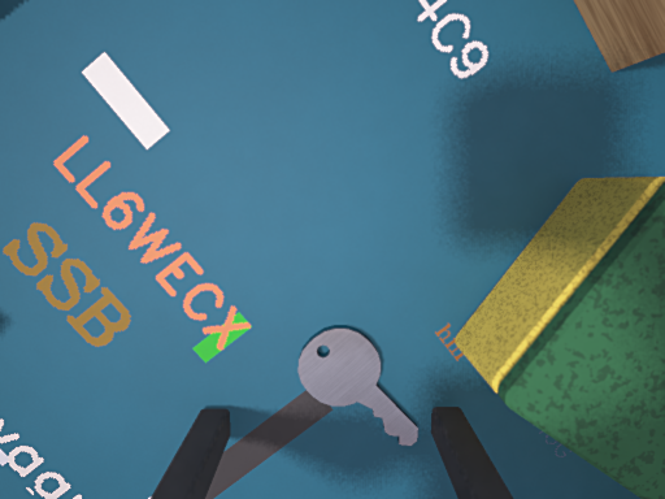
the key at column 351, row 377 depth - 12.4 cm
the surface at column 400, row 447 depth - 13.2 cm
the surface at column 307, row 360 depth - 12.3 cm
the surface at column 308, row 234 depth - 12.0 cm
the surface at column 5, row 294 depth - 12.0 cm
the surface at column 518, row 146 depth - 11.8 cm
